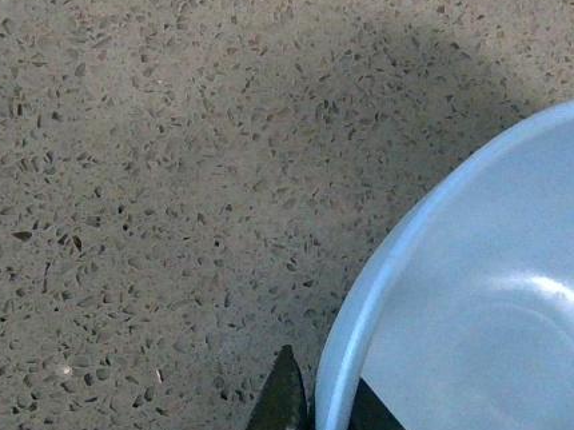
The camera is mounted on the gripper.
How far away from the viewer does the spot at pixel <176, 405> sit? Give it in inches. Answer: Depth: 4.6 in.
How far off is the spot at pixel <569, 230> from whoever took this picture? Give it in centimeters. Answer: 13.0 cm from the camera.
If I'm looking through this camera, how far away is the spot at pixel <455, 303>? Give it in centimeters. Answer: Its depth is about 12.9 cm.
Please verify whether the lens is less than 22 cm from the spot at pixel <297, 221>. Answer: yes
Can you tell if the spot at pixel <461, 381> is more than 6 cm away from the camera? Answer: yes
